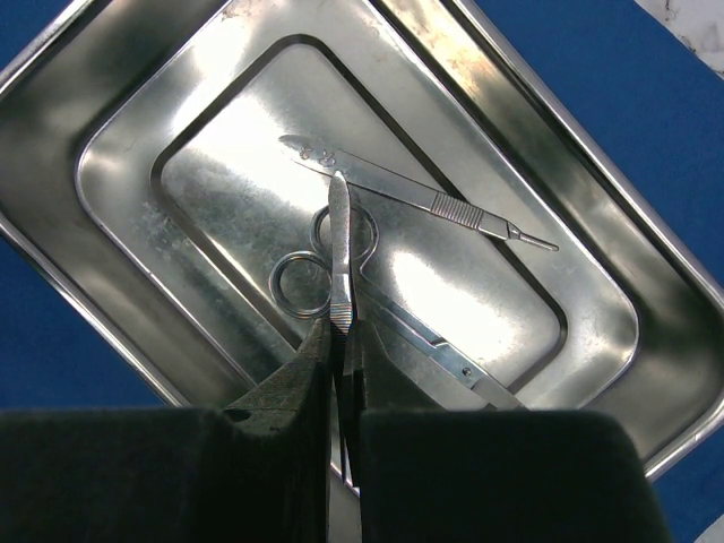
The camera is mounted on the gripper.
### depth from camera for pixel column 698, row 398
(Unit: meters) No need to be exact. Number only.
0.15

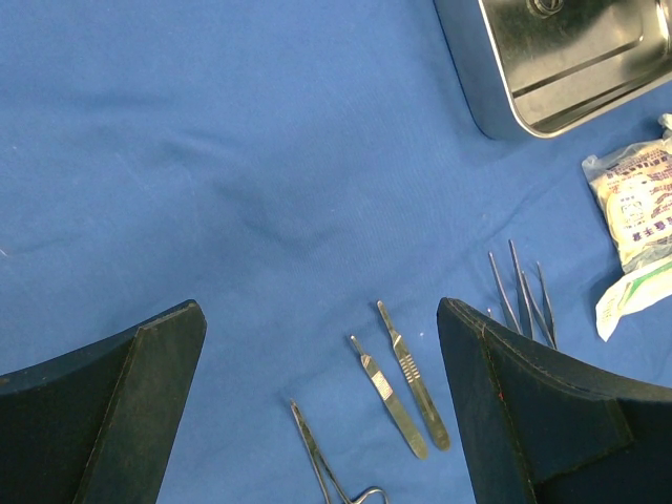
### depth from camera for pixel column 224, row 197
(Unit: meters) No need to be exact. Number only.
0.24

